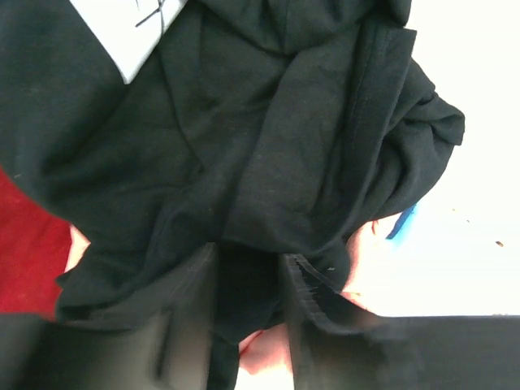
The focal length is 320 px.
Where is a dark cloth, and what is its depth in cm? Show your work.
Pixel: (279, 125)
Edges: (6, 171), (443, 171)
Size in pixels = 443 − 6 = 437 px
Physical size ≈ 19.8 cm
Distance from the camera = focal length × physical size ÷ size in pixels = 320 × 19.8 ÷ 437 = 14.5 cm
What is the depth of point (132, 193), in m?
0.14
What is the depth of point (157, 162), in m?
0.14
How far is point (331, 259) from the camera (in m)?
0.14
